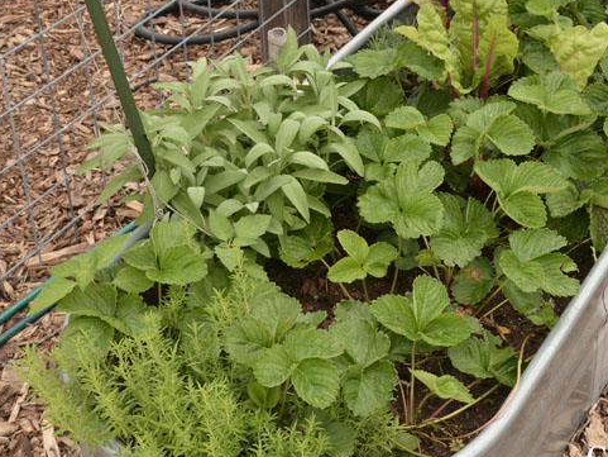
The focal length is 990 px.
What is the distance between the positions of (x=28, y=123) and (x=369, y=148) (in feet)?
4.18

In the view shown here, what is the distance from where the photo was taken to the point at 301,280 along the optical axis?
1.91 metres

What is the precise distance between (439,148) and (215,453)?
95 centimetres

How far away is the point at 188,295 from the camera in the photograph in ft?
5.47

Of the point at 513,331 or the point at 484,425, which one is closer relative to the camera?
the point at 484,425

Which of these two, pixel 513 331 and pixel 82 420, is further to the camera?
pixel 513 331

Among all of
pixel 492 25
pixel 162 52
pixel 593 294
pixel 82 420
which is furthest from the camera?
pixel 162 52

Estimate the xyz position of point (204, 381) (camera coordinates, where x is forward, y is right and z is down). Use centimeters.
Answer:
(154, -15, 24)

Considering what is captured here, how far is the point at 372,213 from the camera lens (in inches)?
68.5

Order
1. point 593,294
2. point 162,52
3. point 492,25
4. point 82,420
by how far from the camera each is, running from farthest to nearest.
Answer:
point 162,52, point 492,25, point 593,294, point 82,420

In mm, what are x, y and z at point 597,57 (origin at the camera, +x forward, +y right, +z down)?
(2036, 608, -354)

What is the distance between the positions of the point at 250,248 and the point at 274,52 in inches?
33.3

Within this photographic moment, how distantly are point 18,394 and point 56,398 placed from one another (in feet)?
2.35

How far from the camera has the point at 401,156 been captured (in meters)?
1.84

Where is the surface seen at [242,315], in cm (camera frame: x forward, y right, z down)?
(157, -10, 14)

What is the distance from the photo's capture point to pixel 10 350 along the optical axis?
2.22 metres

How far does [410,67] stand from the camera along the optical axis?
2073 millimetres

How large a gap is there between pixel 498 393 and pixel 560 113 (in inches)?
22.1

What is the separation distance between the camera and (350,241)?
1.72 metres

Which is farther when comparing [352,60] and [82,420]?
[352,60]

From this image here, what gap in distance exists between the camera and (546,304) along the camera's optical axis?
1.76 metres

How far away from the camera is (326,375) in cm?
142

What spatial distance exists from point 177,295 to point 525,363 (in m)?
0.61
